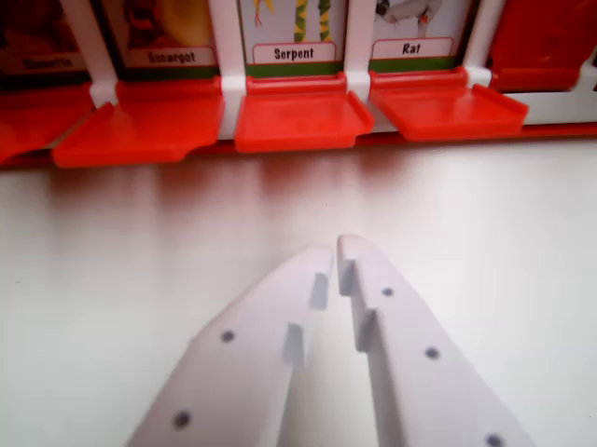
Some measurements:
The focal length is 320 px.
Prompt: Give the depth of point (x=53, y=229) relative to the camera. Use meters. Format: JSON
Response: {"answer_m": 0.096}

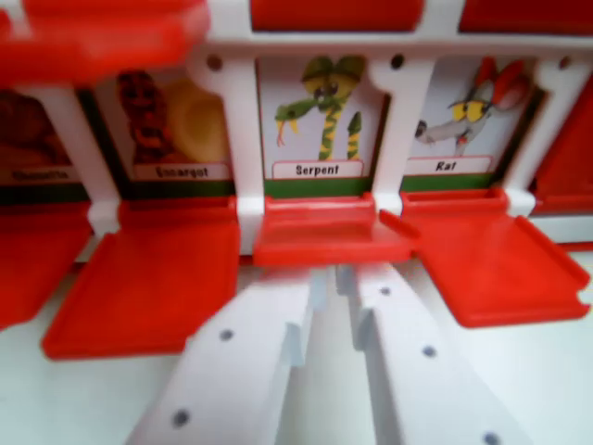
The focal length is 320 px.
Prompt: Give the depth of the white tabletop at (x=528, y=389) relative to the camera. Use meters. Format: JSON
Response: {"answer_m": 0.093}

